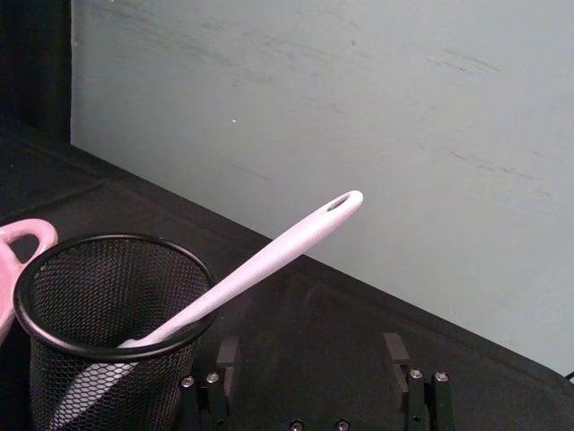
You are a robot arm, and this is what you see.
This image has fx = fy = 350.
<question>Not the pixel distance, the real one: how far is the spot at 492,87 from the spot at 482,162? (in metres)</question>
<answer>0.127 meters</answer>
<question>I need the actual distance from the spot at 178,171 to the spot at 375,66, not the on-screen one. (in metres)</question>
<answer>0.492 meters</answer>
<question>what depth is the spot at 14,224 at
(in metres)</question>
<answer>0.233 meters</answer>
